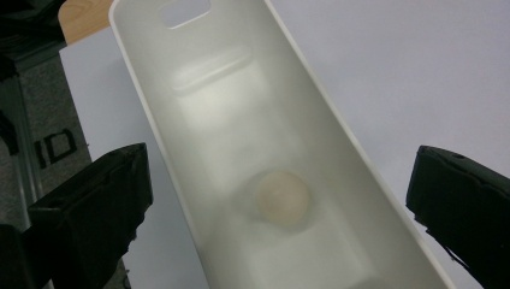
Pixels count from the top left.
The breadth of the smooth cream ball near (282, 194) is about 4 cm.
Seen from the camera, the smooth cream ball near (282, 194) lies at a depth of 22 cm.
